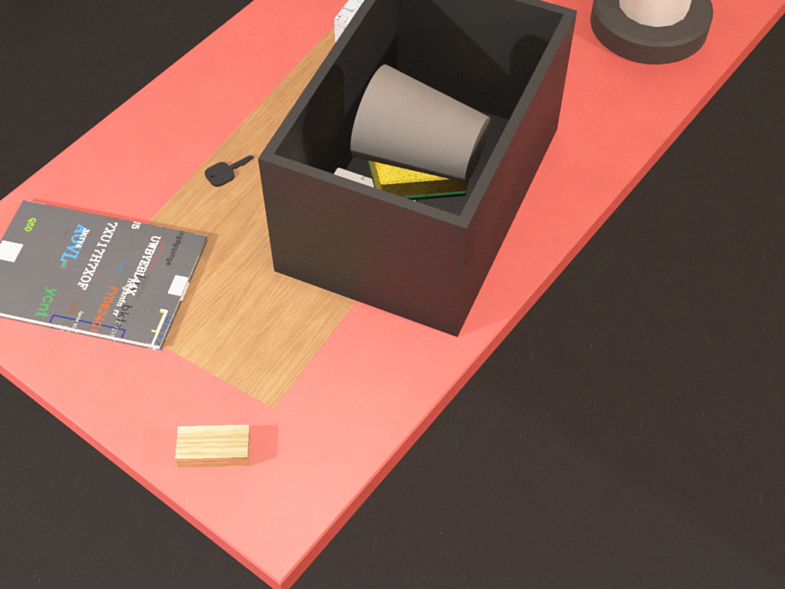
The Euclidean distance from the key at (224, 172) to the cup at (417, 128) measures 28.7 cm.
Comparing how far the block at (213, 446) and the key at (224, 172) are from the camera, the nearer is the block.
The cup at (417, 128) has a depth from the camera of 103.1 cm.
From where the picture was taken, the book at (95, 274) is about 114.7 cm away.
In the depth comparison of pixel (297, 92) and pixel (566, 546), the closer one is pixel (297, 92).
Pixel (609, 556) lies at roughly 168.7 cm from the camera.
